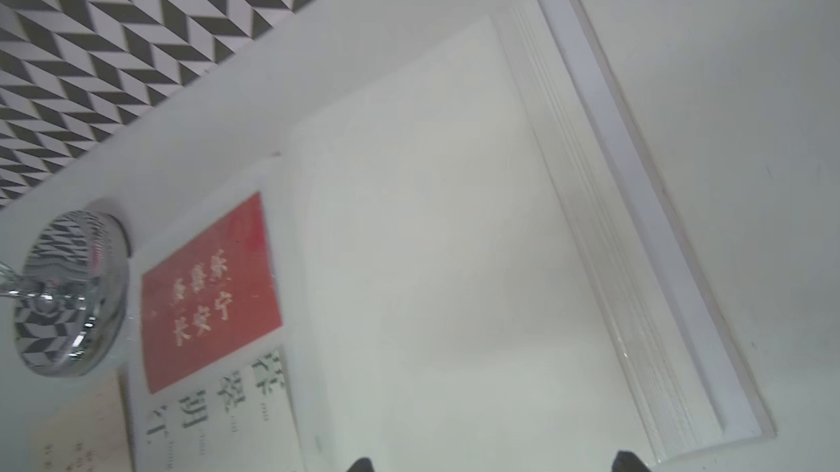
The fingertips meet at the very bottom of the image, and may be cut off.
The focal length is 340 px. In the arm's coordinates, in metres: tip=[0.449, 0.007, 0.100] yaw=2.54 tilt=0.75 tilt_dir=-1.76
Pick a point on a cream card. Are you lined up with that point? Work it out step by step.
Cream card: at (81, 457)
Spot straight below the gripper: (527, 416)
Gap right in the image ≈ -0.394 m
Gap up in the image ≈ -0.060 m
Image right, in the arm's axes = (cos(yaw), sin(yaw)) = (cos(2.54), sin(2.54)) = (-0.824, 0.566)
Image up, in the arm's axes = (-sin(yaw), cos(yaw)) = (-0.566, -0.824)
Move = gap right * image right + gap up * image up = -0.394 * (-0.824, 0.566) + (-0.060) * (-0.566, -0.824) = (0.359, -0.174) m
New position = tip + move = (0.449, 0.007) + (0.359, -0.174) = (0.808, -0.167) m
Length of the move = sqrt(0.359^2 + (-0.174)^2) = 0.399 m
Lined up (within 0.02 m)? 0.399 >= 0.02, so no
